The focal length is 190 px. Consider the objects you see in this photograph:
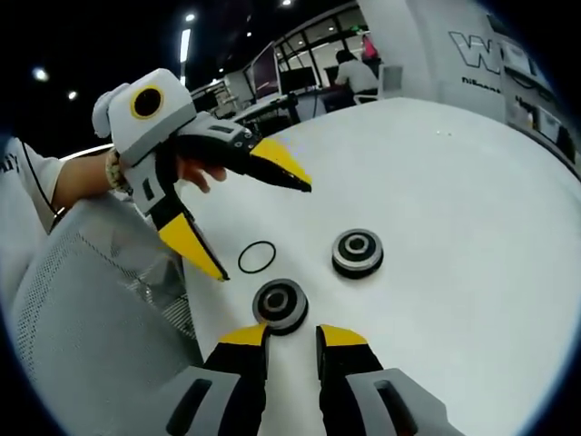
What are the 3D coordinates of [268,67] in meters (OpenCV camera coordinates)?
(-0.095, -0.629, 0.537)

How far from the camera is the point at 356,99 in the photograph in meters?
1.516

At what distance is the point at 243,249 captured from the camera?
0.703 feet

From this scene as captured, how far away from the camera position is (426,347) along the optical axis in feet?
0.291

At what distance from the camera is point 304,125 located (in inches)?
22.40

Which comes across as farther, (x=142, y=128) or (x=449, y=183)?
(x=449, y=183)

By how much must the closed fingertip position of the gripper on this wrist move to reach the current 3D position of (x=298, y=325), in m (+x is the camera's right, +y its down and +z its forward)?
(0.000, 0.009, 0.005)

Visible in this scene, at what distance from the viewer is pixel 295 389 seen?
0.318ft

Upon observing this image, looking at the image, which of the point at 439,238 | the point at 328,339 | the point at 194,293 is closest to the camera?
the point at 328,339

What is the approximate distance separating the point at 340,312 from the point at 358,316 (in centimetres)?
1.4

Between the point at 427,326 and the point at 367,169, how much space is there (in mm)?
231

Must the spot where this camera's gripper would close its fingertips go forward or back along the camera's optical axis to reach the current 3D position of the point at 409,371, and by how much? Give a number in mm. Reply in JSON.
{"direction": "back", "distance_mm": 43}

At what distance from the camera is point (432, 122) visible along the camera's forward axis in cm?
37.6

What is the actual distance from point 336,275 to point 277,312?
0.059 meters

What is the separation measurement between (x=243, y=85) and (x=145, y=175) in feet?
18.436

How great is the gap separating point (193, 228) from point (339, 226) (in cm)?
14.3

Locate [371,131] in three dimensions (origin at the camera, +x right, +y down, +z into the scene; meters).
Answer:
(0.188, -0.238, 0.387)

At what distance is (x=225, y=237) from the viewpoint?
242 millimetres

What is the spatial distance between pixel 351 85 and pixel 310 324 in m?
2.183

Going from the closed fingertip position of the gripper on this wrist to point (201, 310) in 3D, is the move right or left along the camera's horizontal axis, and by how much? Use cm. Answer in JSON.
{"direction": "left", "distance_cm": 9.6}

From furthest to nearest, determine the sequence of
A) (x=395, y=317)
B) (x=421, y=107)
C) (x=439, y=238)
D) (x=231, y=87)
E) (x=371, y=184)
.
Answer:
(x=231, y=87) → (x=421, y=107) → (x=371, y=184) → (x=439, y=238) → (x=395, y=317)

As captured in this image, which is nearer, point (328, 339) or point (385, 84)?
point (328, 339)

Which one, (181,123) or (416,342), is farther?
(181,123)

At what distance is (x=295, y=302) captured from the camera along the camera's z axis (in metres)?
0.129

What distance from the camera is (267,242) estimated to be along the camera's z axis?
21.0 centimetres

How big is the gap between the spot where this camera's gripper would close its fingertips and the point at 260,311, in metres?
0.028

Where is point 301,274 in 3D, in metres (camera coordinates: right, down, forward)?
(0.008, 0.039, 0.167)
